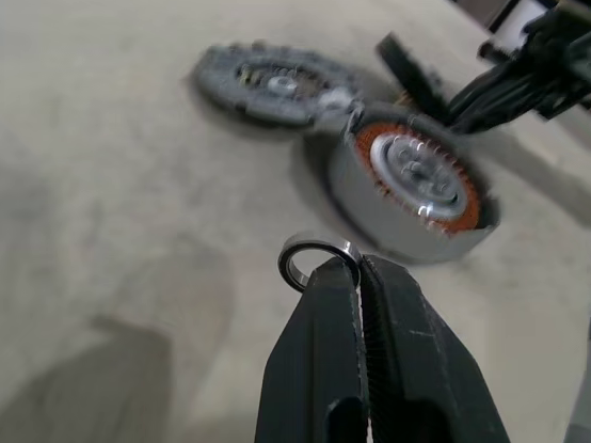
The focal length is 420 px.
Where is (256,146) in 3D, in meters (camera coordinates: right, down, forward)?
(-0.019, -0.037, 0.212)

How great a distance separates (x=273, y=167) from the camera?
20.8cm

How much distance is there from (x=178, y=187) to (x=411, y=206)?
0.345 feet

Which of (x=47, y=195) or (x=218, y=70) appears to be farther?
(x=218, y=70)

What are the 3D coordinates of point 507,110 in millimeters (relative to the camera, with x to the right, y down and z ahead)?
(134, -70, 260)

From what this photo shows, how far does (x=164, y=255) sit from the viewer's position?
0.152 metres

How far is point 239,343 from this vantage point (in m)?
0.141

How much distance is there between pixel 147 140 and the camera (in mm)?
185

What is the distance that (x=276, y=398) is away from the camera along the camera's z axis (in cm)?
6.1

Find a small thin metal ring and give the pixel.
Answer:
[316,257]

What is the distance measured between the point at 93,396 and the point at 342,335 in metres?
0.084

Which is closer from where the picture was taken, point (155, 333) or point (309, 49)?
point (155, 333)

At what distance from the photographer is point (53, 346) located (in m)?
0.119

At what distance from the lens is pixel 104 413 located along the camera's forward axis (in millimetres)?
113

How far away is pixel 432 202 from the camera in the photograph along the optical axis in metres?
0.206

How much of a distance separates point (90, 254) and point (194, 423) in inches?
2.54

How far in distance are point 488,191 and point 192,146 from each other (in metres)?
0.157

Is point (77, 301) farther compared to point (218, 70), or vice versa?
point (218, 70)
